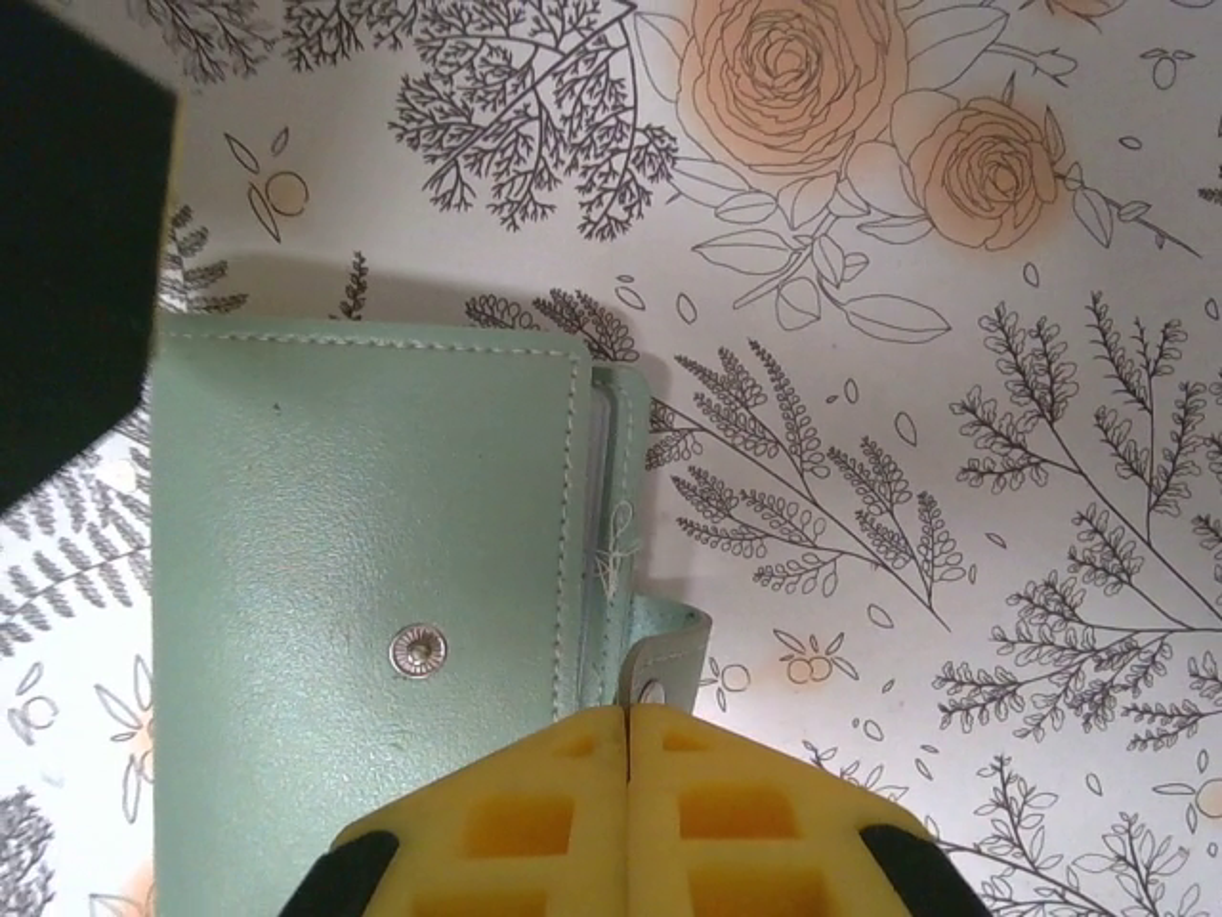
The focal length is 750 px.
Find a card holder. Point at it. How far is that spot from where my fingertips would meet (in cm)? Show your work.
Where the fingertips would meet: at (626, 742), depth ≈ 9.3 cm
Card holder: at (367, 482), depth ≈ 12.0 cm
Ahead = object depth - fingertip depth = 12.0 - 9.3 = 2.7 cm
Right of the fingertips ≈ -4.1 cm
Down from the fingertips ≈ -3.2 cm
Straight-line distance = sqrt(ahead^2 + right^2 + down^2) = sqrt(2.7^2 + (-4.1)^2 + (-3.2)^2) = 5.9 cm
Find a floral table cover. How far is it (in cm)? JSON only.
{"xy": [898, 243], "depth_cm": 13.6}
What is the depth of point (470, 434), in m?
0.12
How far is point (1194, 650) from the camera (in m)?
0.15
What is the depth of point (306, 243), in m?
0.13
